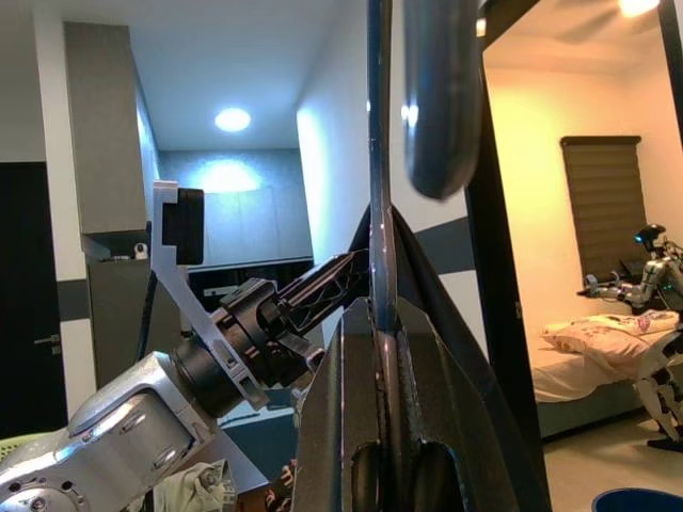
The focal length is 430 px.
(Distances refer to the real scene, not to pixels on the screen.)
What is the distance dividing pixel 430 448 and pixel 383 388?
0.01 m

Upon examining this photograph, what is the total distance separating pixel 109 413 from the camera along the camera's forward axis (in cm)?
21.0

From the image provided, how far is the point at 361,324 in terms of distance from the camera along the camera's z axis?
0.09m

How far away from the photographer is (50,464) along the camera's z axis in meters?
0.20

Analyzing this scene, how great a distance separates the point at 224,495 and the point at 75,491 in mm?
903

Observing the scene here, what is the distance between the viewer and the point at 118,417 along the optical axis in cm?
20.9

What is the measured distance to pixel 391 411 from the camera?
0.07 meters

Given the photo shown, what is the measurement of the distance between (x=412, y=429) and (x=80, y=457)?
20.3 centimetres

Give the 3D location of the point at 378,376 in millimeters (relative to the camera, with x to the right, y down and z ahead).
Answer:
(7, 22, 76)

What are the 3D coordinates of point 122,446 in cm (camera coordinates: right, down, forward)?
(-10.6, 9.5, 20.8)

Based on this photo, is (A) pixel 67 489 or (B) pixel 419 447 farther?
(A) pixel 67 489

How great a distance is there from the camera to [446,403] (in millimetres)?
68

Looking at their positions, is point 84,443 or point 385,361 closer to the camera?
point 385,361

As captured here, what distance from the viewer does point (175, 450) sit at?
21.8 cm

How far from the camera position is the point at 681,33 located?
97.9cm

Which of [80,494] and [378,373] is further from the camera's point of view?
[80,494]

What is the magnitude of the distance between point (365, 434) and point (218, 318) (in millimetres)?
173

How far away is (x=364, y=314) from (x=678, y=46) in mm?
1265

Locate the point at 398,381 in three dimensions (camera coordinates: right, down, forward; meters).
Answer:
(0.010, 0.023, 0.075)

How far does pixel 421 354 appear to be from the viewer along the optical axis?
76mm
